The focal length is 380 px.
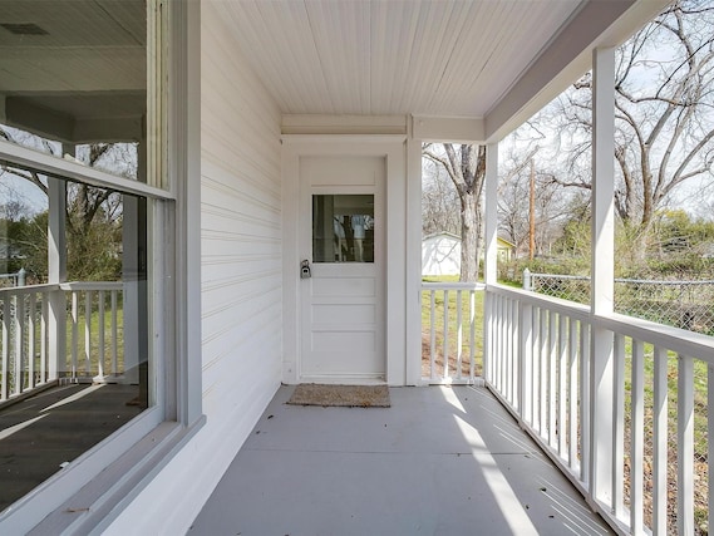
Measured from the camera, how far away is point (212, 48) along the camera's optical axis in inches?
75.0

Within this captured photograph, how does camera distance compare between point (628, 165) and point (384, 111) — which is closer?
point (628, 165)

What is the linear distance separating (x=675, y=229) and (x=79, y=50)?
2.21 meters

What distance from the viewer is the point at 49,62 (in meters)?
1.14

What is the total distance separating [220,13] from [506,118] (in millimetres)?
2058

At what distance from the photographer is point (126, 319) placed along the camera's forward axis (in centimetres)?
145

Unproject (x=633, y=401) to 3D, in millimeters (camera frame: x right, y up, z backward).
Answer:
(1165, -561, -1574)

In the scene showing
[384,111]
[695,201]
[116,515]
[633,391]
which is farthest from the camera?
[384,111]

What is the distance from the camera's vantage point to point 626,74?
1.85 m

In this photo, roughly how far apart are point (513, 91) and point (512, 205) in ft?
3.71

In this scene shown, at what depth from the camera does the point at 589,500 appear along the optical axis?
5.91 feet

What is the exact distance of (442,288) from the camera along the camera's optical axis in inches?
134

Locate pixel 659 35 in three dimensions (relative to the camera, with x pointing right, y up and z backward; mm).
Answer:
(1322, 1014, -1628)

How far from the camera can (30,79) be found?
109cm

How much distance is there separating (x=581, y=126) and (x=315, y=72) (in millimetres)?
1797

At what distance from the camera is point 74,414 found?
48.7 inches

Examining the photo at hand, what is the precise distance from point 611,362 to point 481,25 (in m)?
1.87

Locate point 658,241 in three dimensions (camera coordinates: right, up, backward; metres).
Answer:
(1.27, 0.11, -1.57)

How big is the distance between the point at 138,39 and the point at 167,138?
35 centimetres

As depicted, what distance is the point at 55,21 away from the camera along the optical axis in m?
1.15

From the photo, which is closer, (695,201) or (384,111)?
(695,201)

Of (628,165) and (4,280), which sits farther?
(628,165)

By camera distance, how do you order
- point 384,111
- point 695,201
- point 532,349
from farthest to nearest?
point 384,111, point 532,349, point 695,201
